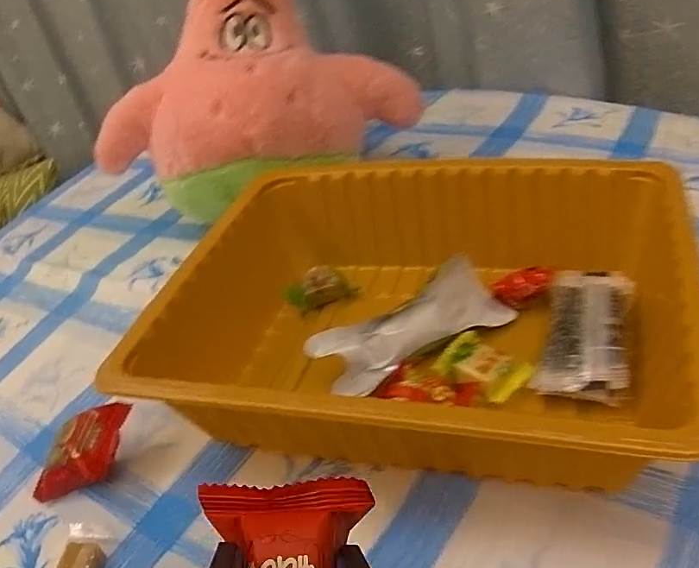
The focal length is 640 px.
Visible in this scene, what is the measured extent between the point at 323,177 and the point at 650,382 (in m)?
0.240

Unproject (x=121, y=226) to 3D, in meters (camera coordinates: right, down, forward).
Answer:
(-0.214, -0.060, 0.589)

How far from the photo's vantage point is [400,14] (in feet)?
2.579

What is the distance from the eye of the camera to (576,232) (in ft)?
1.227

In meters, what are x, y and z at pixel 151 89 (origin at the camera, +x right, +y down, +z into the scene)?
(-0.146, -0.154, 0.466)

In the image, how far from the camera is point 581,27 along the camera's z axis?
1.891 feet

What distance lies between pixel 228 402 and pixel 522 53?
1.703 ft

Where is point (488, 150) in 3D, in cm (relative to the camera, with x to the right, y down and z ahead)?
(12.2, -12.0, 55.4)

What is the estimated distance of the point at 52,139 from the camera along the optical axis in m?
1.253

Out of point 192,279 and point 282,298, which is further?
point 282,298

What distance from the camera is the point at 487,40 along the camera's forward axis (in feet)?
2.102

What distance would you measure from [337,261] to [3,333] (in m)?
0.294

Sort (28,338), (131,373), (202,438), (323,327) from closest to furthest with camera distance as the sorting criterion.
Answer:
(131,373), (202,438), (323,327), (28,338)

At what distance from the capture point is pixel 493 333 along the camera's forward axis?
35.4cm

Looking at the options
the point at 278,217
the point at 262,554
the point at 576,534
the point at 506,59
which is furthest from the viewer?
the point at 506,59

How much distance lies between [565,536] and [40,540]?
0.887ft

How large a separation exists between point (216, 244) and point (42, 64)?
1018 mm

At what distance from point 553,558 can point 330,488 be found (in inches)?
5.88

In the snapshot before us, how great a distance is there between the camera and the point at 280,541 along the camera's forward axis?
0.128m

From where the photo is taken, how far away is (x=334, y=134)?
46.8 cm

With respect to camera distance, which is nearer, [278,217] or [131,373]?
[131,373]

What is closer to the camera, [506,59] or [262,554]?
[262,554]

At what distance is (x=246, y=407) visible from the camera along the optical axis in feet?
0.840
